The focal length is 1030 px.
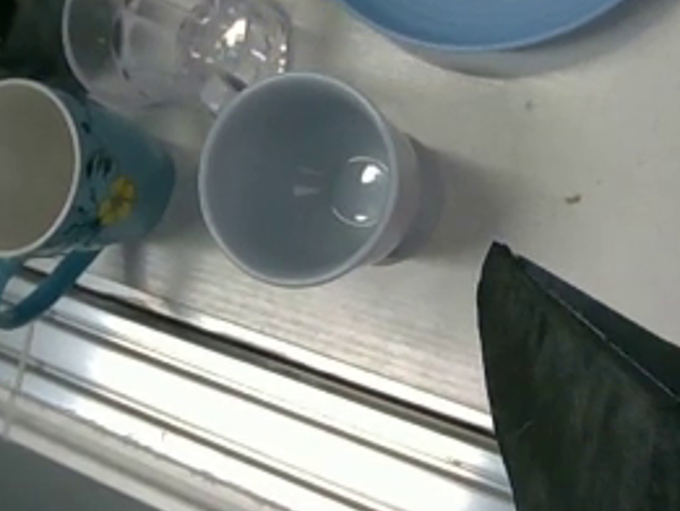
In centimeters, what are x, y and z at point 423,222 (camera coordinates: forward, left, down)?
(48.4, -3.8, -1.6)

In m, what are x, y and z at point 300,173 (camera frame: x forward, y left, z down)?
(0.457, 0.018, -0.037)

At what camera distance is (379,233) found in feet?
1.295

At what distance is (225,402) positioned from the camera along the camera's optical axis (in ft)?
1.708

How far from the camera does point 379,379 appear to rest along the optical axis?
1.619 ft

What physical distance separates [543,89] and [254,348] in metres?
0.187

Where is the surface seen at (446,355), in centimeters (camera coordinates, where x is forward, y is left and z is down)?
(48.2, -4.7, 4.5)

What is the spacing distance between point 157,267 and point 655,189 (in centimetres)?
24.9

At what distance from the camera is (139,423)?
539 millimetres

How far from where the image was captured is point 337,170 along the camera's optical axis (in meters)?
0.470

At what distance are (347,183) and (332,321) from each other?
0.231ft

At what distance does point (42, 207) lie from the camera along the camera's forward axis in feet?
1.584

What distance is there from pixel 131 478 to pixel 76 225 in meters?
0.160

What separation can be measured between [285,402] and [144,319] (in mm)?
91

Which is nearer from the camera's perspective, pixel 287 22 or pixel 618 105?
pixel 618 105

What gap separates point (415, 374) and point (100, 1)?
229 millimetres

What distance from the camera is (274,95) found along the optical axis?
0.416 metres

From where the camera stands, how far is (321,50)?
50.5 centimetres

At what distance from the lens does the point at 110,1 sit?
1.555 ft

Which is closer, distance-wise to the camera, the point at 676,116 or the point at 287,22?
the point at 676,116
